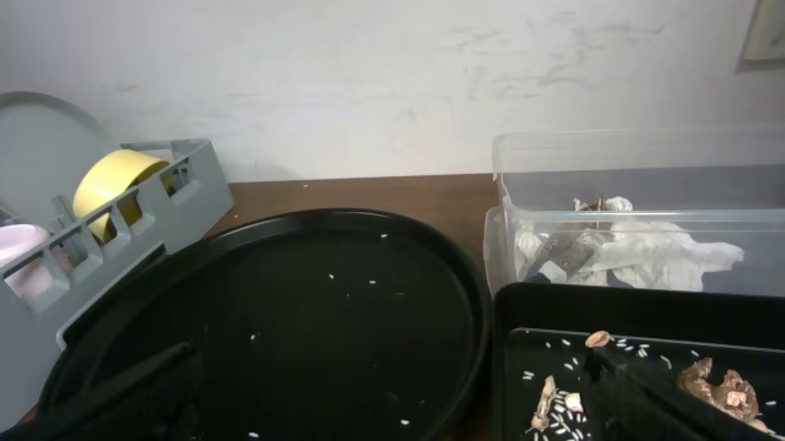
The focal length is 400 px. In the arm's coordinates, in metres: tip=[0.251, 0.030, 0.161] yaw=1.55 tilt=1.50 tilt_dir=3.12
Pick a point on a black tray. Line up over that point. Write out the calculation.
Black tray: pixel (325, 301)
Going straight down, the gripper lands: below the image
Error right in the image ≈ -0.080 m
Error up in the image ≈ 0.231 m
Image right, in the arm's axes = (cos(yaw), sin(yaw)) = (cos(1.55), sin(1.55)) = (0.021, 1.000)
Image up, in the arm's axes = (-sin(yaw), cos(yaw)) = (-1.000, 0.021)
Move = error right × image right + error up × image up = -0.080 × (0.021, 1.000) + 0.231 × (-1.000, 0.021) = (-0.233, -0.075) m
Goal = tip + move = (0.251, 0.030) + (-0.233, -0.075) = (0.018, -0.045) m
Distance to move = √((-0.233)² + (-0.075)²) = 0.245 m
Lined up before moving (within 0.02 m)? 0.245 ≥ 0.02, so no
